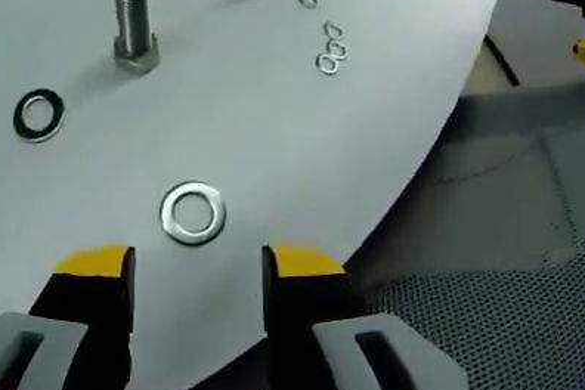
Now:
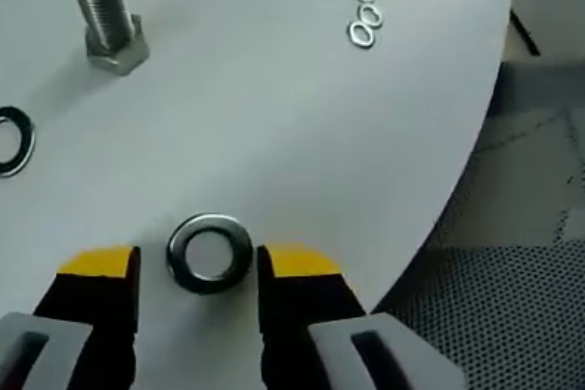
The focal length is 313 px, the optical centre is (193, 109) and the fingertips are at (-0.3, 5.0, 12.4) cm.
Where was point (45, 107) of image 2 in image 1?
[75, 93]
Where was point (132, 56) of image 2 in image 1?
[148, 62]
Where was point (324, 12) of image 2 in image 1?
[299, 45]
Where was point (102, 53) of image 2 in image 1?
[126, 57]
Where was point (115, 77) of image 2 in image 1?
[134, 77]
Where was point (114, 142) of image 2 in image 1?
[129, 125]
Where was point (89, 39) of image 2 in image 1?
[117, 44]
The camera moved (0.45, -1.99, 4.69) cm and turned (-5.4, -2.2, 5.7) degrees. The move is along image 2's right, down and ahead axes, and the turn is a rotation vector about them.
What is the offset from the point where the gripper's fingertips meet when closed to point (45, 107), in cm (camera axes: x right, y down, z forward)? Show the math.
In image 1: (75, 93)
Lens distortion: too large to triangulate
Depth: about 14.4 cm
Right of the camera: about -7.4 cm
Down from the camera: about -0.1 cm
Offset = (right, down, depth) - fingertips = (-7.4, -0.1, 14.4) - (-0.3, 5.0, 12.4) = (-7.1, -5.1, 2.0) cm
Would the fingertips close on that exact spot? no
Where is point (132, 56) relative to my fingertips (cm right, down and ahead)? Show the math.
In image 1: (148, 62)
Lens distortion: small
With the camera's turn undone = (148, 62) rotated by (5.4, 2.2, -5.7) degrees = (154, 36)
Disparity in x = 154 - 132 = 22 px
Pixels from centre = 154 - 193 = -39 px
Depth = (focal length * move right - pixels from centre * move ahead) / disparity = (313 * 0.45 - (-39) * 4.69) / 22 = (140.85 - (-182.91)) / 22 = 323.76 / 22 = 14.7 cm
Right of the camera = (x - centre x) * depth / focal length = (132 - 193) * 14.7 / 313 = -2.9 cm
Down from the camera = (y - centre y) * depth / focal length = (56 - 109) * 14.7 / 313 = -2.5 cm
Offset = (right, down, depth) - fingertips = (-2.9, -2.5, 14.7) - (-0.3, 5.0, 12.4) = (-2.6, -7.5, 2.3) cm
Would the fingertips close on that exact spot? no
